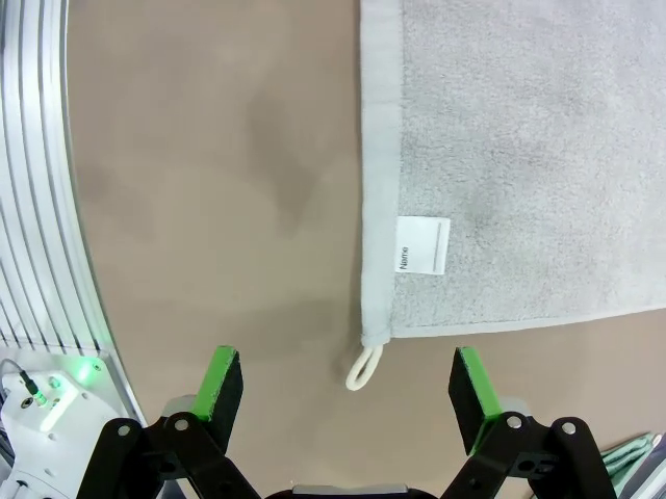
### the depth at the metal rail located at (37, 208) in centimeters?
About 30.4 cm.

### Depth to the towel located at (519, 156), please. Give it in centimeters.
17.2 cm, roughly.

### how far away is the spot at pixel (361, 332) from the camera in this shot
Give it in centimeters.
Estimated at 20.9 cm.

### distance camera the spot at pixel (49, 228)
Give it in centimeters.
Around 31.3 cm.

